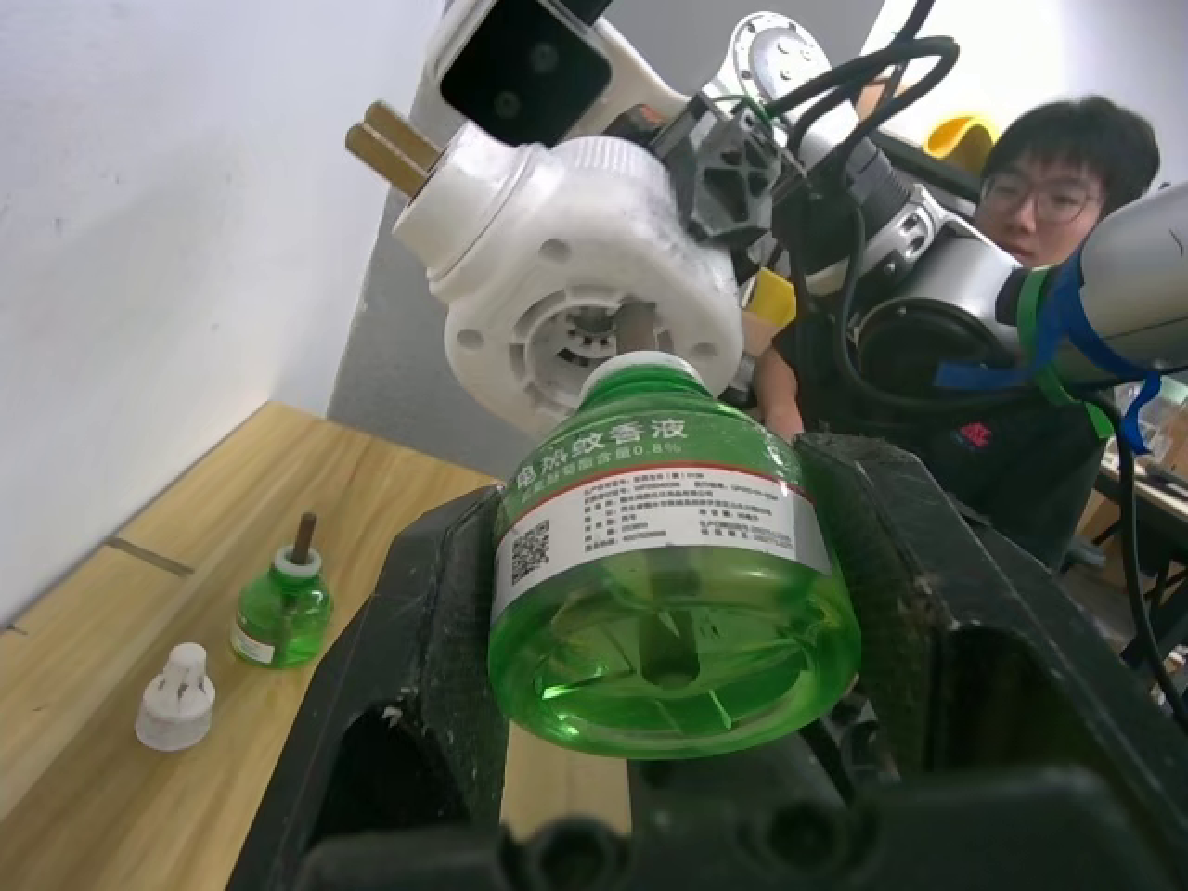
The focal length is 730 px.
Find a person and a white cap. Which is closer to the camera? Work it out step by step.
Person: pixel (1068, 167), depth ≈ 88.1 cm
White cap: pixel (177, 697), depth ≈ 27.0 cm
Compare the depths: 27.0 < 88.1
Closer to the camera: white cap
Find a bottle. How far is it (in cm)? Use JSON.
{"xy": [667, 567], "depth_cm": 7.1}
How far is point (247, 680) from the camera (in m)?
0.316
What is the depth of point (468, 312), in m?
0.136
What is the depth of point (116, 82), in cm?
25.0
